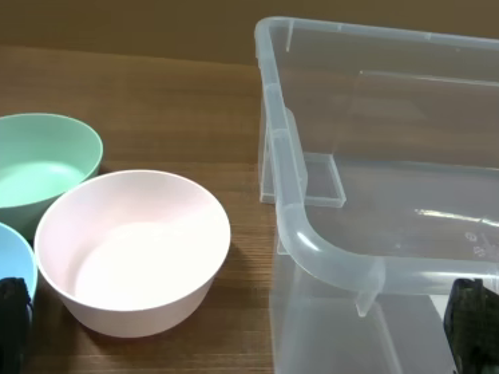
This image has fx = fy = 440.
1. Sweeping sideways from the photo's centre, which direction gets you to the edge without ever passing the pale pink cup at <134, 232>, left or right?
Right
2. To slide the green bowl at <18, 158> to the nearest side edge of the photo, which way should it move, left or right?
Left
